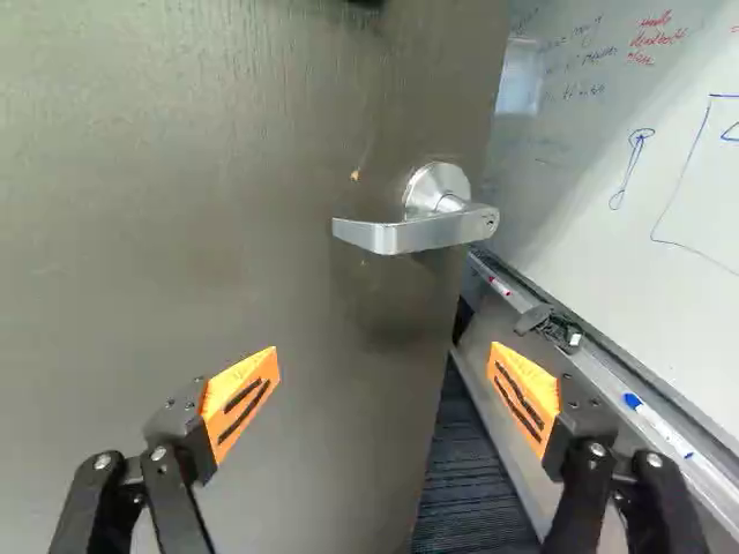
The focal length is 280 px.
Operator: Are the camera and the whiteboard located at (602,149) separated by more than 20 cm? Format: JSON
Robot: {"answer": true}
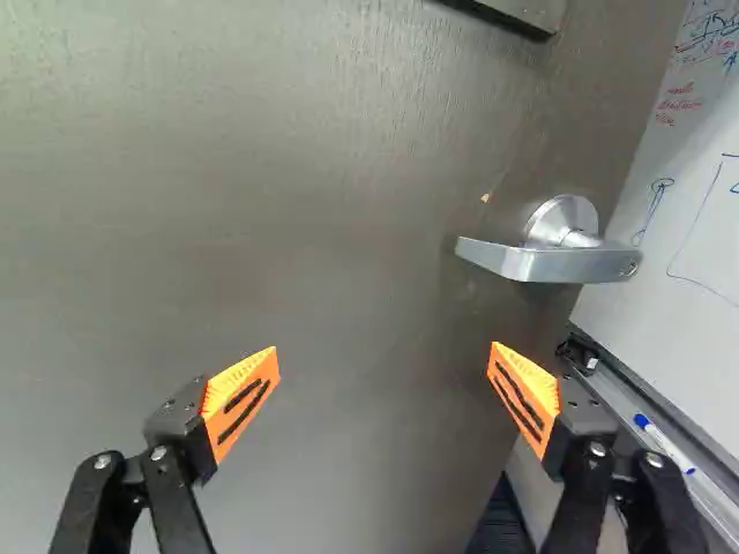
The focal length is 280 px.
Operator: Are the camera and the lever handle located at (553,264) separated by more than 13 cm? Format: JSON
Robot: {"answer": true}
